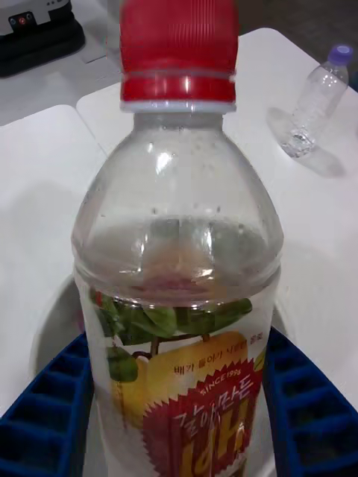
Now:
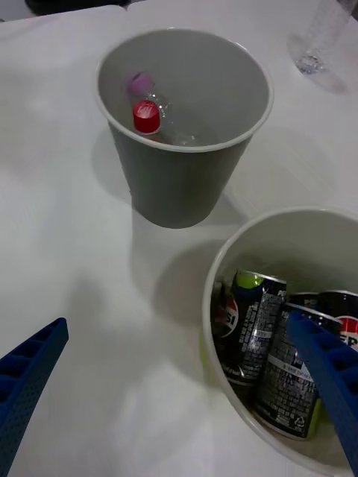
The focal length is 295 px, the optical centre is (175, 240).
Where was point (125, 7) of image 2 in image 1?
[74, 104]
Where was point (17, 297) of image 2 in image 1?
out of view
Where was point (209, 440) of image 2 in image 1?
out of view
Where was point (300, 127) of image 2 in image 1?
[302, 236]
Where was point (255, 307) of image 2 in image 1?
out of view
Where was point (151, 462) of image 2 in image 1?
out of view
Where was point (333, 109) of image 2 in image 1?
[334, 200]
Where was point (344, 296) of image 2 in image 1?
out of view
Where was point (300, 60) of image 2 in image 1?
[286, 143]
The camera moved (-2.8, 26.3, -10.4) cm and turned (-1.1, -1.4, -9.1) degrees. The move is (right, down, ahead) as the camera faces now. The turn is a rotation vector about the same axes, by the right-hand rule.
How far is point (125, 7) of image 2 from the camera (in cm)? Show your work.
Same point in image 1: (74, 104)
Lens distortion: too large to triangulate
Depth ≈ 77.2 cm
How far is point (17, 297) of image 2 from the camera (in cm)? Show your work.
Same point in image 1: out of view, so can't triangulate
Depth ≈ 43.5 cm
